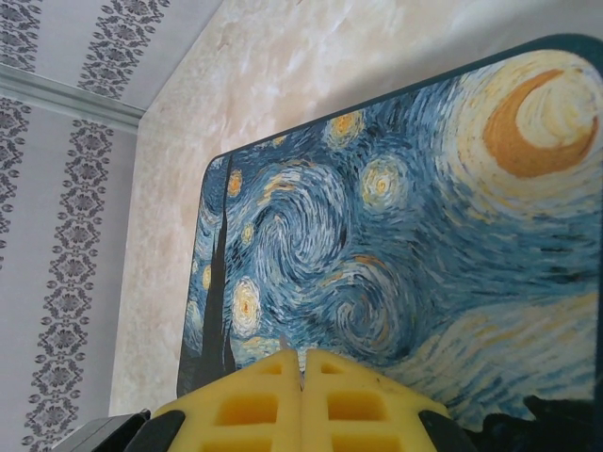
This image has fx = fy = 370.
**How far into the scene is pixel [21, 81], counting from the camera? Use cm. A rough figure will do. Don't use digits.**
Sixty-two centimetres

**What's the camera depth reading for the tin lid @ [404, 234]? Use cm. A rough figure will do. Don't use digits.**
Nine centimetres

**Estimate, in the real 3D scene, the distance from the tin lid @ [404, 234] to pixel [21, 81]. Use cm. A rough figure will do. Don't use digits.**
Seventy-seven centimetres

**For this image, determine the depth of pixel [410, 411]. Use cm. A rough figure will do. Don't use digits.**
Six centimetres

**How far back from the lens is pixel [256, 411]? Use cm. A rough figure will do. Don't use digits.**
Seven centimetres

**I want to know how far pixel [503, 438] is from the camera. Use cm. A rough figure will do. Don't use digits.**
Seven centimetres

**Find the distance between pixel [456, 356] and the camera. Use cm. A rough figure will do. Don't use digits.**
Eight centimetres

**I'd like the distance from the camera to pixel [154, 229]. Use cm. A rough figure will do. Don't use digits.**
Fifty-two centimetres

